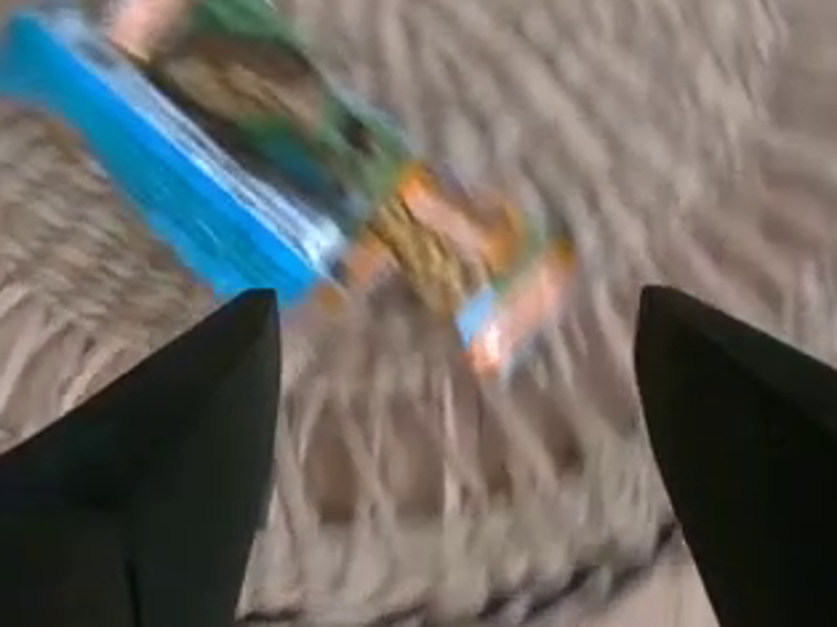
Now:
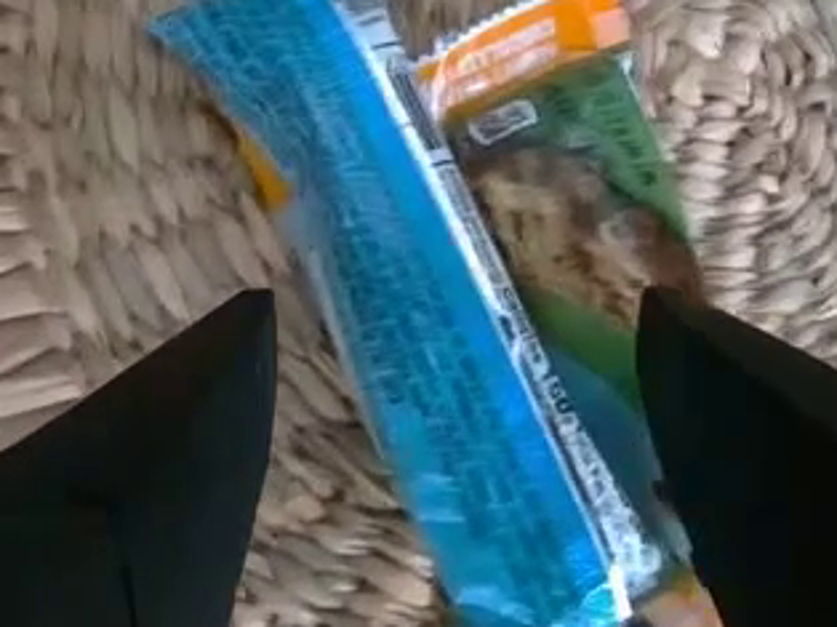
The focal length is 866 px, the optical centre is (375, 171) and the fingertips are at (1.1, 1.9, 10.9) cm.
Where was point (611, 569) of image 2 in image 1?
[292, 244]
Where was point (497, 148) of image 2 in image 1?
[170, 49]
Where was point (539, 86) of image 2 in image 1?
[186, 4]
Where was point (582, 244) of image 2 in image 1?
[225, 77]
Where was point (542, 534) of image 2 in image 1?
[247, 245]
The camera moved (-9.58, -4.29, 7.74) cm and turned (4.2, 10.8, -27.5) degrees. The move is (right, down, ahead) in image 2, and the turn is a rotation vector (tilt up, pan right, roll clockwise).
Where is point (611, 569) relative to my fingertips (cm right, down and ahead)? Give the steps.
In image 1: (292, 244)
Lens distortion: small
Corrected for the turn = (292, 244) rotated by (-4.2, -10.8, 27.5) degrees = (86, 222)
Parallax in x = 86 - 611 = -525 px
Pixels from centre = 86 - 375 = -289 px
Depth = (focal length * move right - pixels from centre * move ahead) / parallax = (866 * (-9.58) - (-289) * 7.74) / (-525) = (-8296.28 - (-2236.86)) / (-525) = -6059.42 / (-525) = 11.5 cm
Right of the camera = (x - centre x) * depth / focal length = (611 - 375) * 11.5 / 866 = 3.1 cm
Down from the camera = (y - centre y) * depth / focal length = (569 - 171) * 11.5 / 866 = 5.3 cm
Offset = (right, down, depth) - fingertips = (3.1, 5.3, 11.5) - (1.1, 1.9, 10.9) = (2.0, 3.4, 0.6) cm
Is that point where the fingertips would close? no
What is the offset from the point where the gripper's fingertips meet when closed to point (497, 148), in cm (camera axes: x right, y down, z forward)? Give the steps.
In image 1: (170, 49)
Lens distortion: small
Corrected for the turn = (170, 49) rotated by (-4.2, -10.8, 27.5) degrees = (68, -18)
Parallax in x = 68 - 497 = -429 px
Pixels from centre = 68 - 375 = -307 px
Depth = (focal length * move right - pixels from centre * move ahead) / parallax = (866 * (-9.58) - (-307) * 7.74) / (-429) = (-8296.28 - (-2376.18)) / (-429) = -5920.1 / (-429) = 13.8 cm
Right of the camera = (x - centre x) * depth / focal length = (497 - 375) * 13.8 / 866 = 1.9 cm
Down from the camera = (y - centre y) * depth / focal length = (148 - 171) * 13.8 / 866 = -0.4 cm
Offset = (right, down, depth) - fingertips = (1.9, -0.4, 13.8) - (1.1, 1.9, 10.9) = (0.8, -2.3, 2.9) cm
Is that point where the fingertips would close? no
